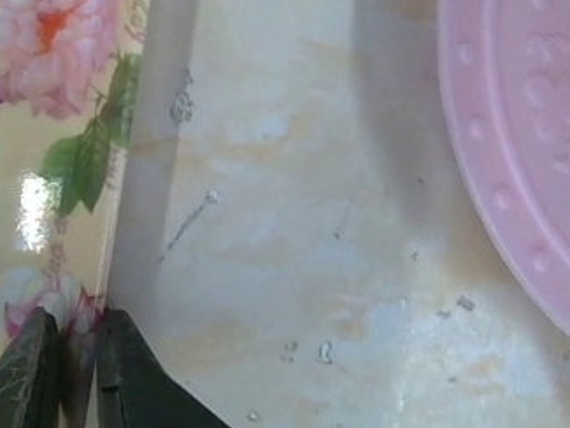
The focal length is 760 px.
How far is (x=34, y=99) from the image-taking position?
0.463ft

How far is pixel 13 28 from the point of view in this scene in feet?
0.46

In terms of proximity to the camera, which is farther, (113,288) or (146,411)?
(113,288)

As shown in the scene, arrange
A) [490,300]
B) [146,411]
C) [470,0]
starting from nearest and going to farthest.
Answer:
[146,411]
[470,0]
[490,300]

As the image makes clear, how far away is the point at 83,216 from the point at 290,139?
43 mm

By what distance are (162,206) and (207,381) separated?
3.7cm

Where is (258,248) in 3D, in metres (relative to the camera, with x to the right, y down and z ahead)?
(-0.006, 0.007, 0.152)

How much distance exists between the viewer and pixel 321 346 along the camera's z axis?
0.16 metres

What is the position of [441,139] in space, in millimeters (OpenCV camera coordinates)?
(29, -14, 155)

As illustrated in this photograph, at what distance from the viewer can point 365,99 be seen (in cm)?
15.4

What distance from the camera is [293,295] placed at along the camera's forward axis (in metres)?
0.15

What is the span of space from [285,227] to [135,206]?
0.03m

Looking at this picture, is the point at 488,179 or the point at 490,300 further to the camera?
the point at 490,300

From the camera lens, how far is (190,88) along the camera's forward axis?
0.481 ft

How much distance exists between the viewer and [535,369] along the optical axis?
161 millimetres

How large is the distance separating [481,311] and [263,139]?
0.05 metres

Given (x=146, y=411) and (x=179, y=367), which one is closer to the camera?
(x=146, y=411)

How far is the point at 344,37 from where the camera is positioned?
0.499 ft

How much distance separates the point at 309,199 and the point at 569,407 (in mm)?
64

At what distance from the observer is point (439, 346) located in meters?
0.16

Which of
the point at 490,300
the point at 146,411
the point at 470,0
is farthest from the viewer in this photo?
the point at 490,300

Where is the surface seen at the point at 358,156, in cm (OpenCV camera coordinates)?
(1.3, -1.1, 15.4)

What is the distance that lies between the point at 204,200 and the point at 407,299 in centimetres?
4.4
